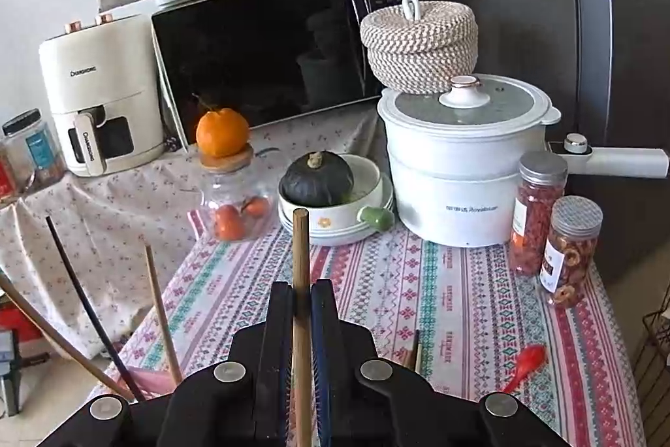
Input: If objects are stored in an array ordered by image column, with index 0 at the left, which gets index 0: the squash at column 317, row 180 or the red spoon at column 531, row 359?
Output: The squash.
Input: Shifting the squash at column 317, row 180 which way, left or right in the camera view, would widen the horizontal gap between it and the red spoon at column 531, row 359?
Output: Left.
Input: With view-space z negative in front of the camera, would the squash at column 317, row 180 or the red spoon at column 531, row 359 have a z of greater magnitude? Answer the squash at column 317, row 180 or the red spoon at column 531, row 359.
Output: The squash.
Input: If you ran a tape measure from the lens to each object, which of the red spoon at column 531, row 359 or the squash at column 317, row 180 would give the larger reading?
Output: The squash.
